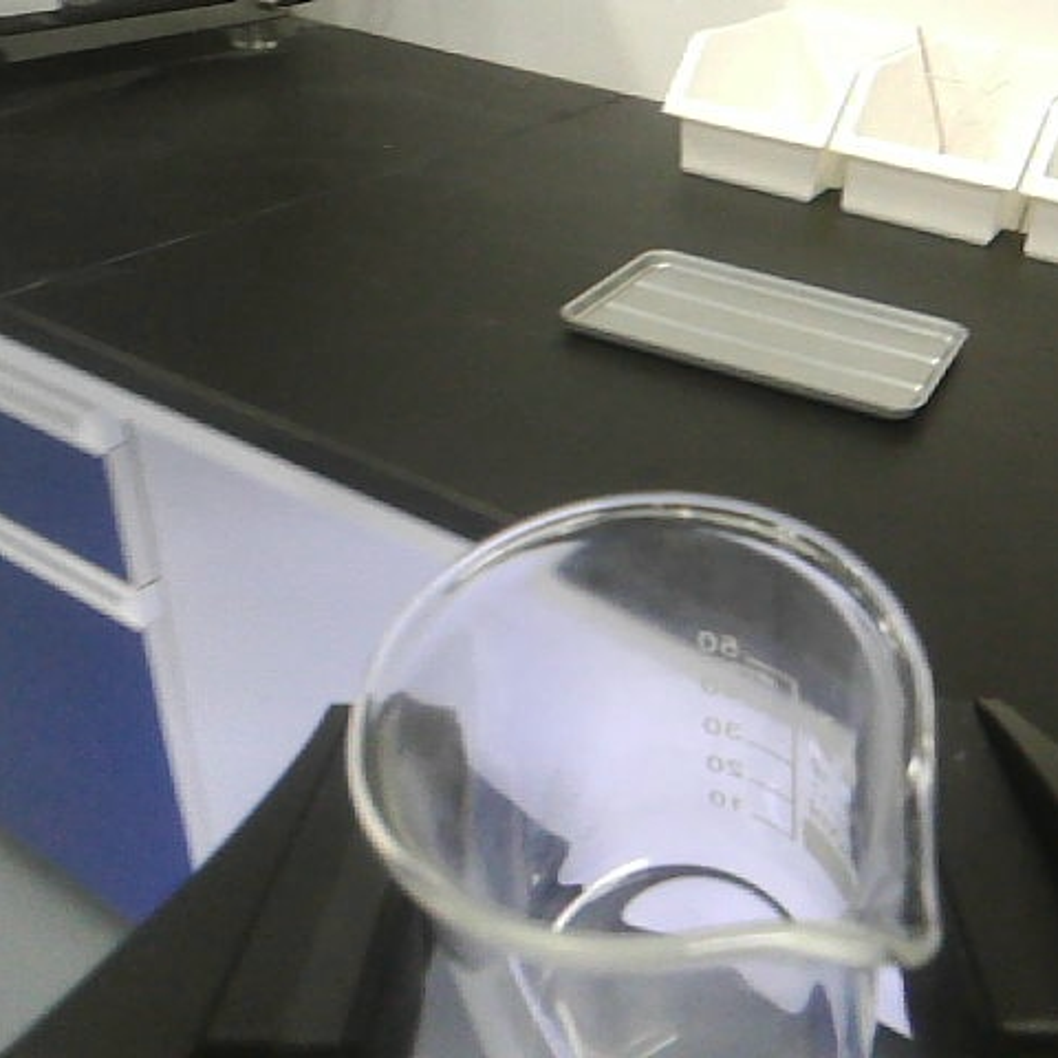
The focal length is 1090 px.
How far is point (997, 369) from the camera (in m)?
0.708
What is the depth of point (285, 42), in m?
1.325
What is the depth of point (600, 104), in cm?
120.6
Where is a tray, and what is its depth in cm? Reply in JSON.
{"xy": [821, 342], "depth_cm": 70.5}
